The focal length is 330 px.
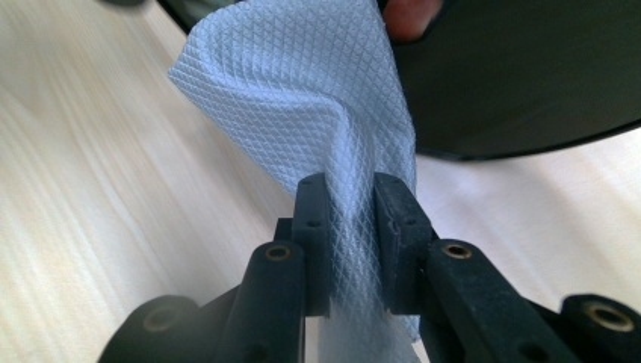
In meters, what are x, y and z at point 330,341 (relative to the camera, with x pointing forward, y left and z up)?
(0.081, -0.003, -0.039)

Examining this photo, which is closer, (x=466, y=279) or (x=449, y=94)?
(x=466, y=279)

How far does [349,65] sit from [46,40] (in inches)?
7.67

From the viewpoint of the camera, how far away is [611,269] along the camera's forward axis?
158 millimetres

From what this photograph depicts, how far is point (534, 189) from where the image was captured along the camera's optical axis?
0.547ft

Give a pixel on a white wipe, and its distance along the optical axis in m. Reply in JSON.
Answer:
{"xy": [318, 97], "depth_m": 0.095}

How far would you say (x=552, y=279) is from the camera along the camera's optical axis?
0.516 feet

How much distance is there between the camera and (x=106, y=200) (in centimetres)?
16.5

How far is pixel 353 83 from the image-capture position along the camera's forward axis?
0.096 m

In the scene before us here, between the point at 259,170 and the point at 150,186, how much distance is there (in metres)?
0.056

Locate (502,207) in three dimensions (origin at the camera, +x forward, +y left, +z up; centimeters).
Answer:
(16.5, -9.2, -1.4)

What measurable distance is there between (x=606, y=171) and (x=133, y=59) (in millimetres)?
261

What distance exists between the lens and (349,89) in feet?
0.318

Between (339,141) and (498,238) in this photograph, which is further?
(498,238)

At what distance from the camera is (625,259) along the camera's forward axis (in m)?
0.159

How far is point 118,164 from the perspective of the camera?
0.170 m

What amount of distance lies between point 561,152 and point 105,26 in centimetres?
26.2
